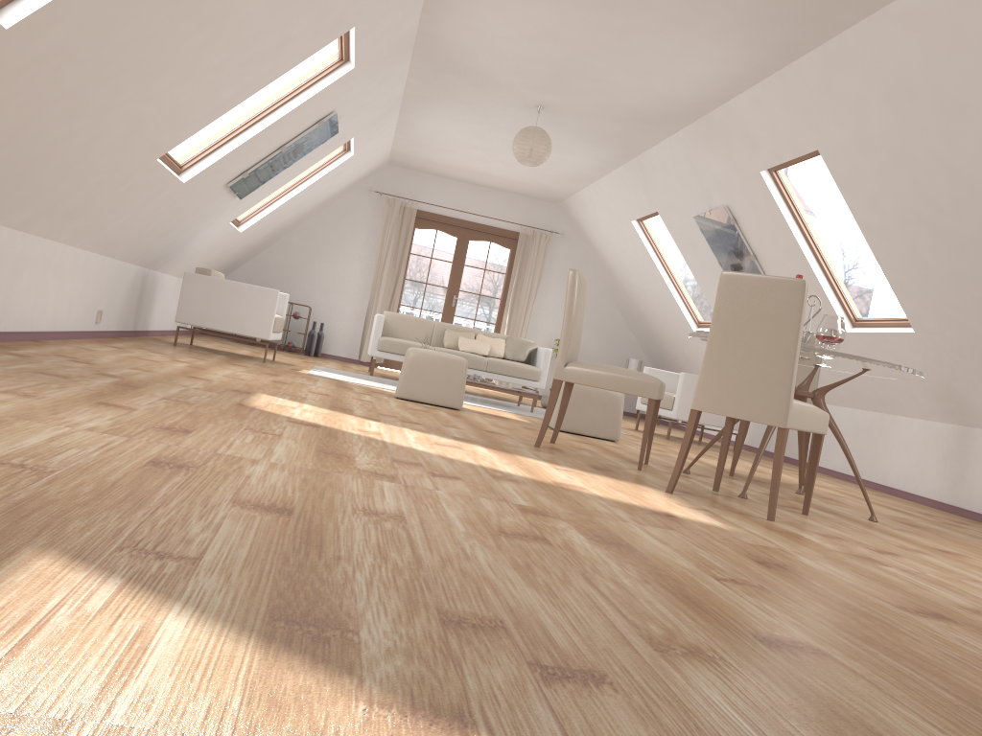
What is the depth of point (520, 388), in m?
8.02
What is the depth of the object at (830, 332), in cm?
412.9
